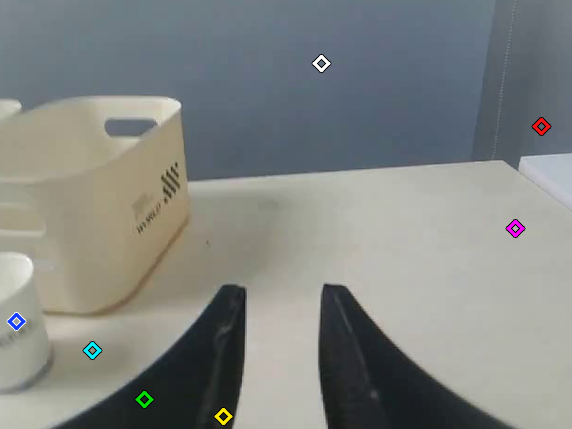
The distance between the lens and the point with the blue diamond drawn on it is 13.7 inches.
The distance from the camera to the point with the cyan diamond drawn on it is 16.0 inches.
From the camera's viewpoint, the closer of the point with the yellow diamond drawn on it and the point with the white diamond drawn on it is the point with the yellow diamond drawn on it.
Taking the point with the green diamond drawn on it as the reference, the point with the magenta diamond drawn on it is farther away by 18.3 inches.
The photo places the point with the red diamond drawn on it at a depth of 34.1 inches.
